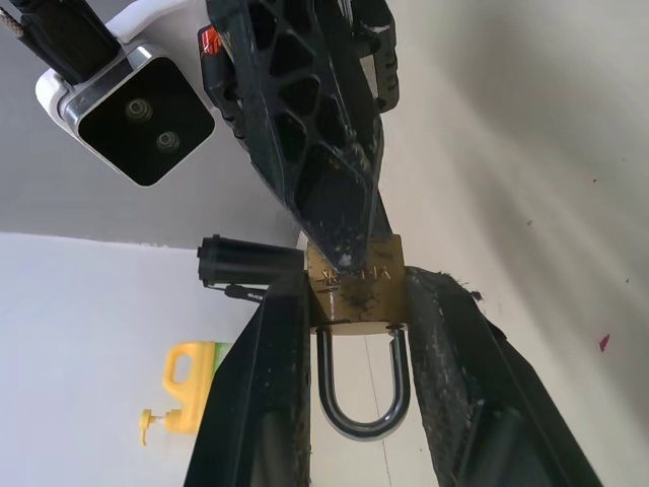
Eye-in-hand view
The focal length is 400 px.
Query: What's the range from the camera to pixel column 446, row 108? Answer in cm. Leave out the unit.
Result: 27.9
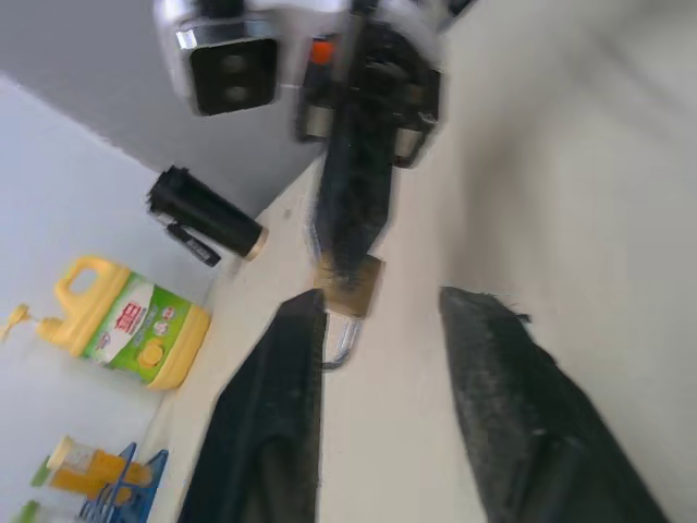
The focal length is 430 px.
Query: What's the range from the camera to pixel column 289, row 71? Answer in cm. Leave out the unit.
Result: 17.8
